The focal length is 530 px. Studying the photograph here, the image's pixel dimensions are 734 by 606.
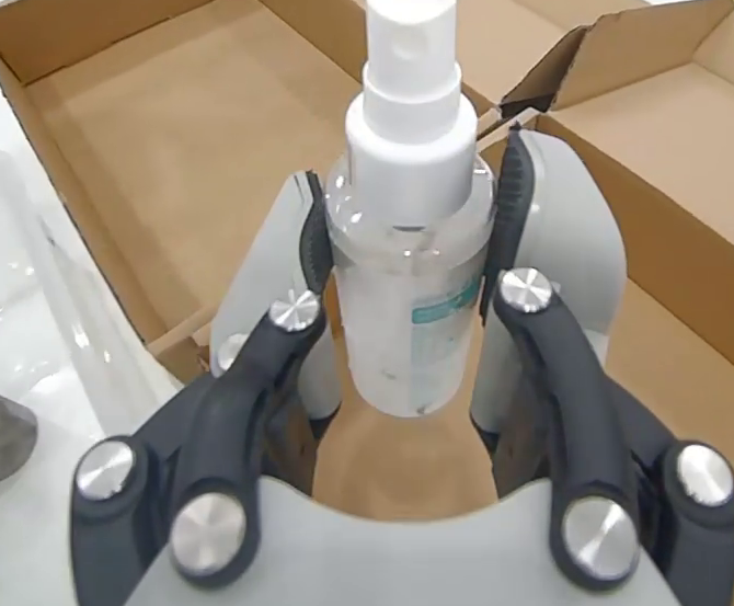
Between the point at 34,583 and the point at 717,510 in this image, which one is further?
the point at 34,583

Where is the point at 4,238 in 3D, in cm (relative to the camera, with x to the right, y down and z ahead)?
(-19.4, -3.4, 29.5)

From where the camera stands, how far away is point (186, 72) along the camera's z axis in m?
0.396

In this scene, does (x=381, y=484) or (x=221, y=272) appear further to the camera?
(x=221, y=272)

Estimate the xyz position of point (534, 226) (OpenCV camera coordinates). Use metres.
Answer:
(0.031, -0.014, 0.098)

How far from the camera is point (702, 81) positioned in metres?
0.330

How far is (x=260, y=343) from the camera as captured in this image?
0.088m

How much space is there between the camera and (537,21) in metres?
0.397

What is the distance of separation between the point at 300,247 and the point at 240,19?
401mm

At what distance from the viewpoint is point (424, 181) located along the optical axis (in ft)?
0.310

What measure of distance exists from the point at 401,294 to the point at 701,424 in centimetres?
21.8

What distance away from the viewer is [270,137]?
36.0cm

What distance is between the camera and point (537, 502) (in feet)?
0.221

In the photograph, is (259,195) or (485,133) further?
(259,195)

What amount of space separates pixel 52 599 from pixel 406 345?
0.750ft

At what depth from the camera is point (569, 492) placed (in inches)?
2.59

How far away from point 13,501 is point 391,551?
284mm

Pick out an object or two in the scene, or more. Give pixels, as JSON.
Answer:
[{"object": "clear spray bottle", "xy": [408, 276]}]
